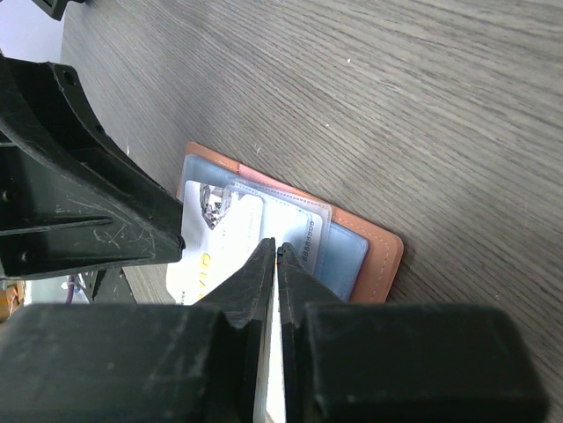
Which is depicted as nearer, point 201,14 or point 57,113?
point 57,113

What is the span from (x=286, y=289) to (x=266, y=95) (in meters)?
0.107

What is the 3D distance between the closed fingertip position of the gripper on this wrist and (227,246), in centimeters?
3.4

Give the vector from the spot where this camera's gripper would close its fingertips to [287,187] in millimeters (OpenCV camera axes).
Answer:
(5, -29, 7)

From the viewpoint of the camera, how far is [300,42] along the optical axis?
151mm

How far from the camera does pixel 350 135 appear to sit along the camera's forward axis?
133 mm

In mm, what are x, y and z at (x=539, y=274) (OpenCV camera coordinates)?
(68, 17, 90)

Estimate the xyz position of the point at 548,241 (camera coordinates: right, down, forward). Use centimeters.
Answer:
(6.9, 0.8, 8.8)

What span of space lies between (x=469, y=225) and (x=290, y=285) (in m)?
0.056

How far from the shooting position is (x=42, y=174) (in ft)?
0.503

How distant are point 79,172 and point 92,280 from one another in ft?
0.852

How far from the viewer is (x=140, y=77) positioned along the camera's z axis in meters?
0.284

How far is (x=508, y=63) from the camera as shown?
0.094 meters

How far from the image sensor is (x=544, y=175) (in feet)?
0.291

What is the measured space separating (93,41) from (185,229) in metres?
0.319

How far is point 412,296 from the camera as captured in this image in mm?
116

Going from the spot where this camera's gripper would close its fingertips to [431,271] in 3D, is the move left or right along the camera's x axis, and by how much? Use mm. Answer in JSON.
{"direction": "right", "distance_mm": 51}

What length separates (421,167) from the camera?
0.113m

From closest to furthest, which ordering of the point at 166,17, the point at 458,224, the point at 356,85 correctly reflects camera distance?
1. the point at 458,224
2. the point at 356,85
3. the point at 166,17

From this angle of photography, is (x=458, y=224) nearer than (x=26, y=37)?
Yes

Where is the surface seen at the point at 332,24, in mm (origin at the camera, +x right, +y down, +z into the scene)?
(20, -75, 138)

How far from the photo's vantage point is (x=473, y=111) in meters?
0.101

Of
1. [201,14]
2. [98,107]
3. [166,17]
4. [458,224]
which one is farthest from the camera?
[98,107]

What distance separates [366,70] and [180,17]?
0.541 feet

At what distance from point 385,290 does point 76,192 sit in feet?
0.462

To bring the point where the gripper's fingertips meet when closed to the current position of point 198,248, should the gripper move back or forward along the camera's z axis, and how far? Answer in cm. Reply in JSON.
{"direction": "forward", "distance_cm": 3.4}

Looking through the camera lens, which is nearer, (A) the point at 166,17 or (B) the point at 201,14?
(B) the point at 201,14
